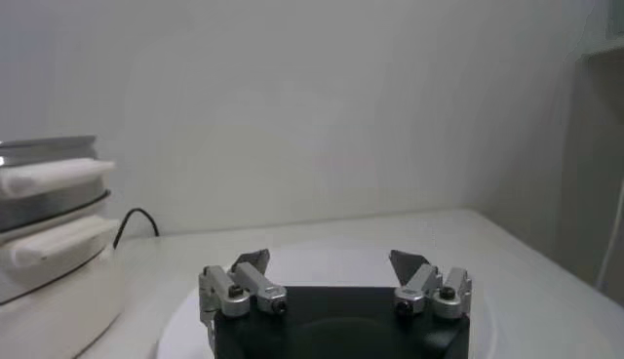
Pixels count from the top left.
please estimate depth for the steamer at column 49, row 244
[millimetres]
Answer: about 265 mm
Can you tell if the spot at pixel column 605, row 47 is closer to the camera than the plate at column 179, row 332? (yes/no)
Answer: no
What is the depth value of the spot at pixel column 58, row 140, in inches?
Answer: about 11.9 in
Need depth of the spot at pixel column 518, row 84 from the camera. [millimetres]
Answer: about 616 mm
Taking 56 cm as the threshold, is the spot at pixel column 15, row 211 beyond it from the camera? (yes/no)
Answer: no
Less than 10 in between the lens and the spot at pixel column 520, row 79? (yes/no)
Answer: no
